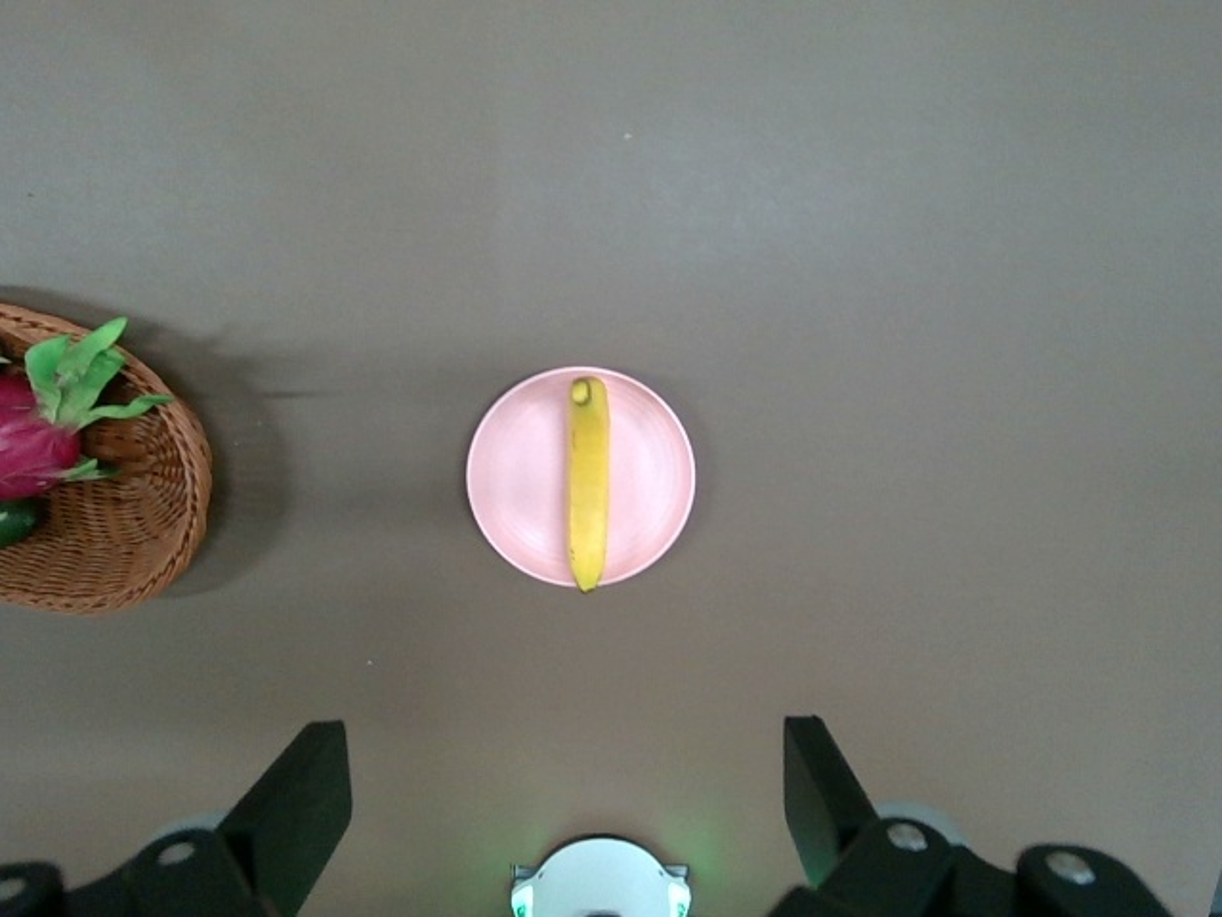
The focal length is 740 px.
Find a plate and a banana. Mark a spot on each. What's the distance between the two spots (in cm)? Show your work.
Plate: pixel (518, 480), depth ≈ 65.2 cm
Banana: pixel (587, 484), depth ≈ 63.0 cm
Offset in the image plane ≈ 6.1 cm
Depth offset = 65.2 - 63.0 = 2.2 cm
Straight-line distance = √(offset in the image plane² + depth offset²) = √(6.1² + 2.2²) = 6.5 cm
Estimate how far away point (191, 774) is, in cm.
72.9
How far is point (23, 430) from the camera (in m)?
0.538
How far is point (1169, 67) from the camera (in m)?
0.585
